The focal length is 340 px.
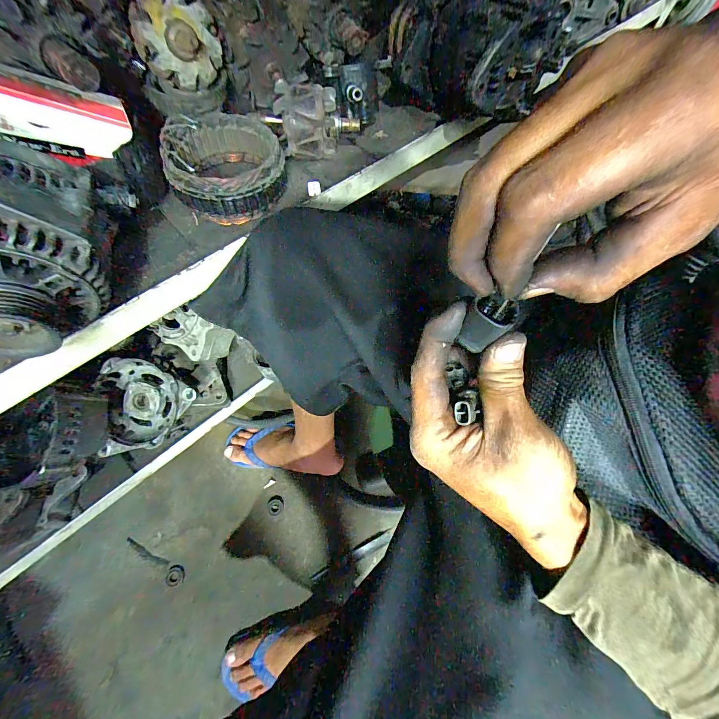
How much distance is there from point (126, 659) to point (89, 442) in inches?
15.04

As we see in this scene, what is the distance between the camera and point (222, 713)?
0.52m

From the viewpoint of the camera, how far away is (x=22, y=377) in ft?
1.07

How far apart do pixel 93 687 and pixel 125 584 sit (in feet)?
0.46

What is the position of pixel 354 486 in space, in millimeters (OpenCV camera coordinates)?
(-11, 262, 694)

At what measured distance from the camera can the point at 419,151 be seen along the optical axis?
19.21 inches

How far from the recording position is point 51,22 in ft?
1.01

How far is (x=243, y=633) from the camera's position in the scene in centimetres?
58.8

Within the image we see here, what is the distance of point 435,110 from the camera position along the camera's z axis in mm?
510

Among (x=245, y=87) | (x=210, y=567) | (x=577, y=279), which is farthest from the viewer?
(x=210, y=567)

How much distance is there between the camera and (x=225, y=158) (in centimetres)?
43.7

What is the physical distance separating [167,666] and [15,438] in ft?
1.45

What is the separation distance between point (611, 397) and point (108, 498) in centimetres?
72.0

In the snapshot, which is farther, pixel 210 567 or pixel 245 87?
pixel 210 567

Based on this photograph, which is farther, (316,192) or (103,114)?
(316,192)

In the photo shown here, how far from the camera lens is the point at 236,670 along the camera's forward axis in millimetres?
552

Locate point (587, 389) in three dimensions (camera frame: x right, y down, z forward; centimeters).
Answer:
(17.5, 2.3, 25.9)

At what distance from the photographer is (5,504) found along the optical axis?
45.1 centimetres

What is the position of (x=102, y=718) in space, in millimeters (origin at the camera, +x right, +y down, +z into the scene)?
(-401, 561, 526)

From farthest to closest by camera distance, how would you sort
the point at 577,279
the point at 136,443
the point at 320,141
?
the point at 136,443
the point at 320,141
the point at 577,279

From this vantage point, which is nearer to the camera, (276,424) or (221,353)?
(221,353)

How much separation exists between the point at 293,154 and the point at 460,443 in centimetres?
40.7
